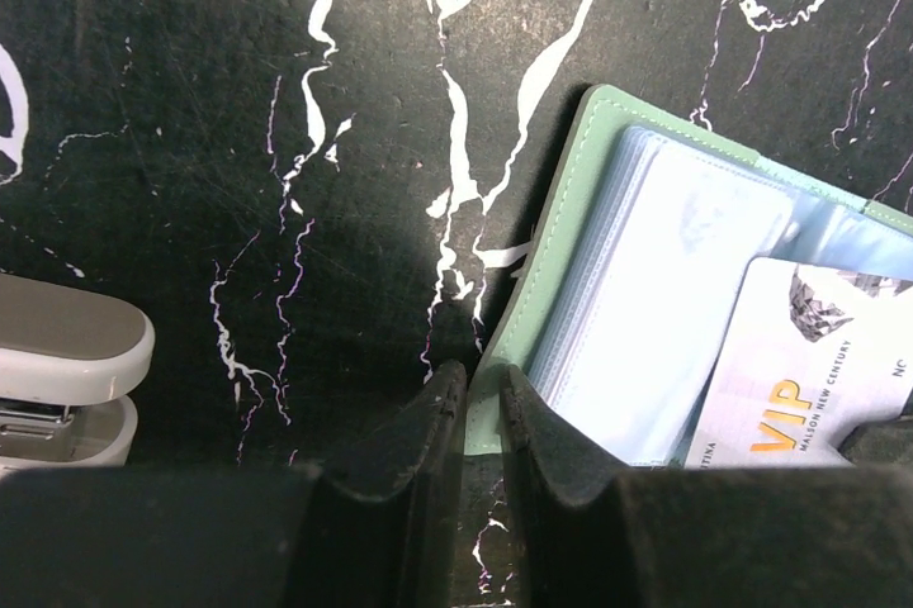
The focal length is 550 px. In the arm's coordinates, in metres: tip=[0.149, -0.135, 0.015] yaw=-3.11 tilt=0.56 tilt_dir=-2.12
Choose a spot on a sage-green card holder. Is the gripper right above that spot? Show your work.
Sage-green card holder: pixel (611, 110)
Where the gripper would land: (479, 374)
Error right in the image ≈ 0.031 m
Error up in the image ≈ 0.068 m
Image right, in the arm's axes = (cos(yaw), sin(yaw)) = (cos(-3.11), sin(-3.11)) = (-1.000, -0.032)
Image up, in the arm's axes = (-sin(yaw), cos(yaw)) = (0.032, -1.000)
Move = error right * image right + error up * image up = 0.031 * (-1.000, -0.032) + 0.068 * (0.032, -1.000) = (-0.029, -0.069) m
New position = tip + move = (0.149, -0.135) + (-0.029, -0.069) = (0.120, -0.204) m
Distance to move = sqrt((-0.029)^2 + (-0.069)^2) = 0.075 m
Lined up (within 0.02 m)? 0.075 >= 0.02, so no
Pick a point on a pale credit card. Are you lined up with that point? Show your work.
Pale credit card: pixel (832, 332)
Where the gripper would land: (479, 374)
Error right in the image ≈ 0.097 m
Error up in the image ≈ 0.009 m
Image right, in the arm's axes = (cos(yaw), sin(yaw)) = (cos(-3.11), sin(-3.11)) = (-1.000, -0.032)
Image up, in the arm's axes = (-sin(yaw), cos(yaw)) = (0.032, -1.000)
Move = error right * image right + error up * image up = 0.097 * (-1.000, -0.032) + 0.009 * (0.032, -1.000) = (-0.097, -0.012) m
New position = tip + move = (0.149, -0.135) + (-0.097, -0.012) = (0.052, -0.147) m
Distance to move = sqrt((-0.097)^2 + (-0.012)^2) = 0.098 m
Lined up (within 0.02 m)? 0.098 >= 0.02, so no
